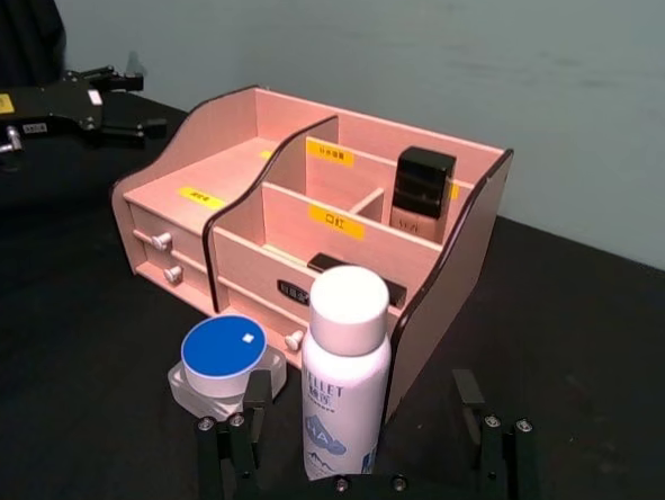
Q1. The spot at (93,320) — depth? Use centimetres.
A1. Roughly 37.1cm.

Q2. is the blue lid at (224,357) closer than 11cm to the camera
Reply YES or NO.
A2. NO.

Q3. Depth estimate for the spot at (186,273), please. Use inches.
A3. Roughly 15.4in.

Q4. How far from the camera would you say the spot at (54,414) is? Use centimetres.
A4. Roughly 30.0cm.

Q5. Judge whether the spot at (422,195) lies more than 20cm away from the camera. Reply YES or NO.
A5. YES.

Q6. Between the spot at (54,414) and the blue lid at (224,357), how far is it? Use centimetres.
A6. Roughly 13.1cm.

